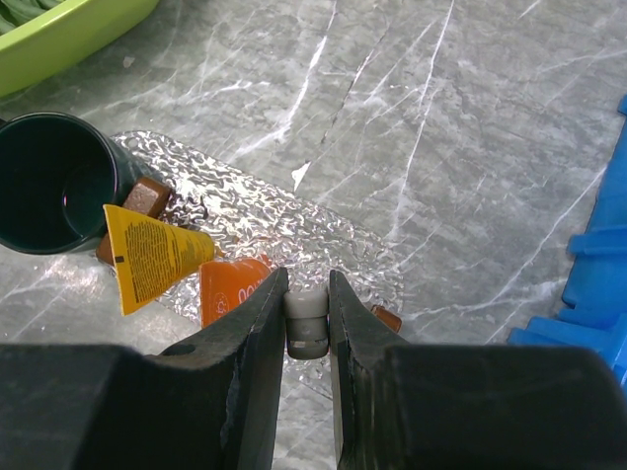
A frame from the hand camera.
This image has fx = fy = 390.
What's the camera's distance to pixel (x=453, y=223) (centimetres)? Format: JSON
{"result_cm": 33.1}
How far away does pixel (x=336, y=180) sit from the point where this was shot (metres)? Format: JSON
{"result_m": 0.331}
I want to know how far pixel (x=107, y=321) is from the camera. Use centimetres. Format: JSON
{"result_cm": 32.0}
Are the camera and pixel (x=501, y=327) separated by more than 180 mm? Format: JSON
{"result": true}
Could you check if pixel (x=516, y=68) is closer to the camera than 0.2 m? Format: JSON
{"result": false}
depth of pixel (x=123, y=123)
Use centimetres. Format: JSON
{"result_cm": 33.0}
